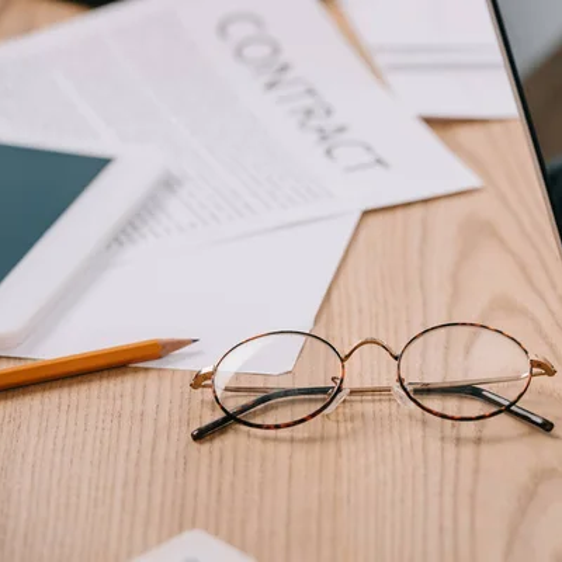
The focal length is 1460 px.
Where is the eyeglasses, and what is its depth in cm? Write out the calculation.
Location: (422, 377)
Edge pixels: (191, 385), (554, 368)
Size in the image = √((554 - 191)² + (385 - 368)²) = 363 px
True size ≈ 13.6 cm
Depth = focal length · true size / size in the image = 1460 · 13.6 / 363 = 54.7 cm
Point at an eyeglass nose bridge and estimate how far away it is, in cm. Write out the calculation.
Location: (371, 343)
Edge pixels: (342, 357), (392, 349)
Size in the image = √((392 - 342)² + (357 - 349)²) = 51 px
True size ≈ 1.9 cm
Depth = focal length · true size / size in the image = 1460 · 1.9 / 51 = 54.4 cm
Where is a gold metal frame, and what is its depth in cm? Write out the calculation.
Location: (405, 387)
Edge pixels: (191, 387), (554, 373)
Size in the image = √((554 - 191)² + (387 - 373)²) = 363 px
True size ≈ 13.4 cm
Depth = focal length · true size / size in the image = 1460 · 13.4 / 363 = 53.9 cm
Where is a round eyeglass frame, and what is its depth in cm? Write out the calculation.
Location: (398, 375)
Edge pixels: (212, 387), (530, 367)
Size in the image = √((530 - 212)² + (387 - 367)²) = 319 px
True size ≈ 11.6 cm
Depth = focal length · true size / size in the image = 1460 · 11.6 / 319 = 53.1 cm
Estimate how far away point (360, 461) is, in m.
0.52
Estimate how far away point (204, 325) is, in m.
0.58
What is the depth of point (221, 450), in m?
0.53
